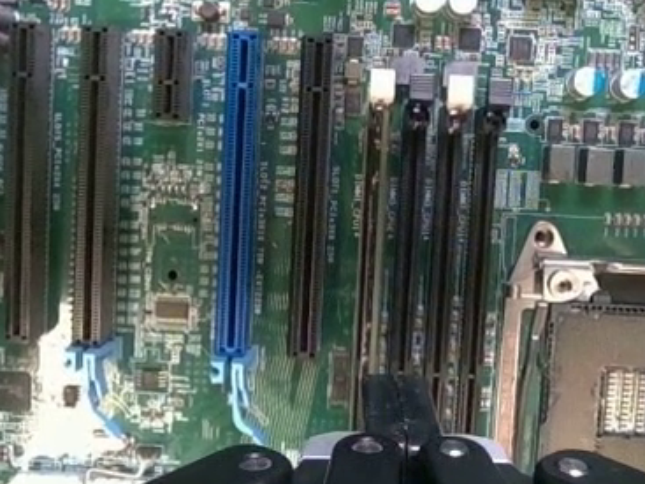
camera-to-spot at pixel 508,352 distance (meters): 0.200
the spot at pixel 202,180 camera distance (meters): 0.198
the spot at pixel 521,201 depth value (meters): 0.196
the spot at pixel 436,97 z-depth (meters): 0.192
